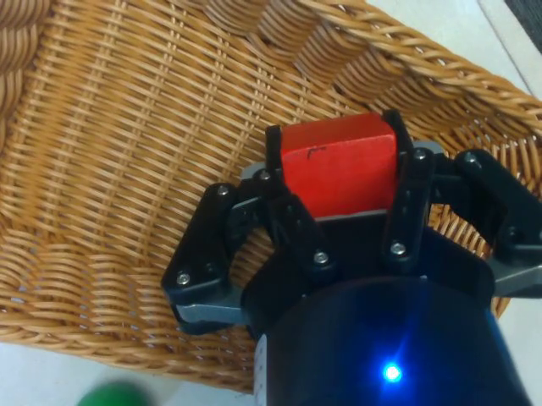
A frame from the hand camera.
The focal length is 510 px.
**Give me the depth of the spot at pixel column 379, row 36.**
approximately 231 mm

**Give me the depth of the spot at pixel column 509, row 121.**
approximately 274 mm

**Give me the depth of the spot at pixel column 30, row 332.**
approximately 224 mm

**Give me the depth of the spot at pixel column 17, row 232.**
approximately 257 mm

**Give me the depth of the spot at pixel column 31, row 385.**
approximately 295 mm

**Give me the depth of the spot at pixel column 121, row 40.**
approximately 246 mm

